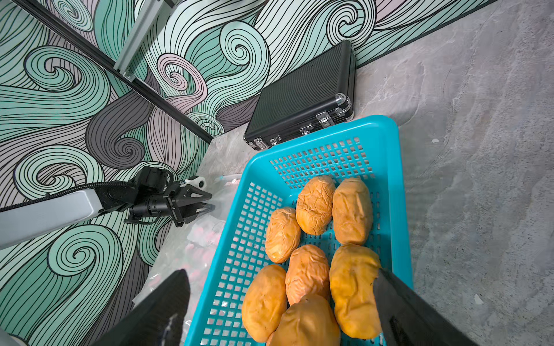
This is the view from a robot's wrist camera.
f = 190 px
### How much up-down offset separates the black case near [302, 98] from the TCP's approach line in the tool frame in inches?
up: 1.1 inches

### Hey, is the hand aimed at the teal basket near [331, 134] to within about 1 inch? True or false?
false

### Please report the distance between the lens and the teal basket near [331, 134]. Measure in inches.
11.1 inches

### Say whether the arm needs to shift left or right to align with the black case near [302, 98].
right

